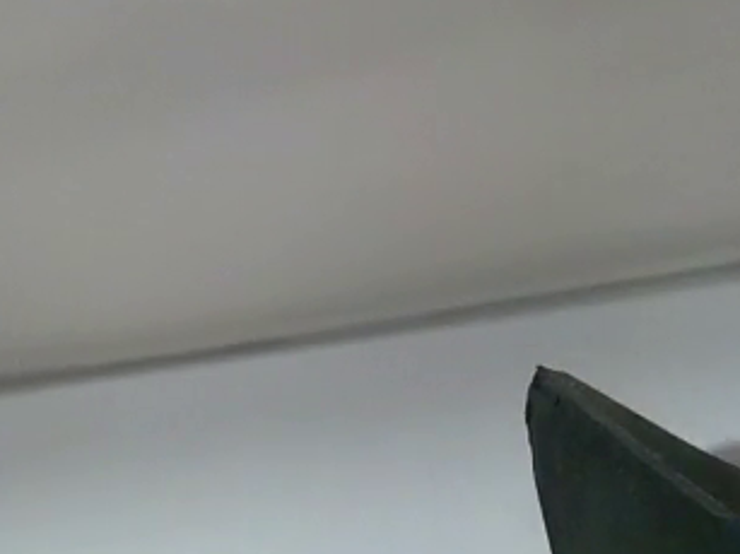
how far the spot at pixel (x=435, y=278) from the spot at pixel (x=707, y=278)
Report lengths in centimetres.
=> Looks like 20.5 centimetres.
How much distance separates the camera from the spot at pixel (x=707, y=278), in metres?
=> Around 0.736 metres.
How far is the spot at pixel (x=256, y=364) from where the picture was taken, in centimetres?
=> Its depth is about 80.3 centimetres.
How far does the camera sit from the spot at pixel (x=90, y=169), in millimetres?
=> The spot at pixel (x=90, y=169) sits about 725 millimetres away.
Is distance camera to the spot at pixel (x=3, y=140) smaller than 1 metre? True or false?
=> True
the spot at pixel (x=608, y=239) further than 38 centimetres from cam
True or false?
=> True
